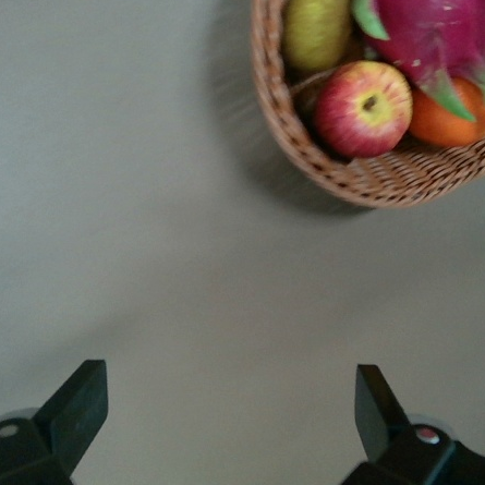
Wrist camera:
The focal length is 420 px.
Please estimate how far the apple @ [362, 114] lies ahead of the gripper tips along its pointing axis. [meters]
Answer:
0.154 m
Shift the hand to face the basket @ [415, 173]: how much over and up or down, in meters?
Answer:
0.141 m to the right; 0.091 m up
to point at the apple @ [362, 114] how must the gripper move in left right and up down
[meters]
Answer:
0.086 m to the right; 0.131 m up
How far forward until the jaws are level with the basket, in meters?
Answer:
0.197 m
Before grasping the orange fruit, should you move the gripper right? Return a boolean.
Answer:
true
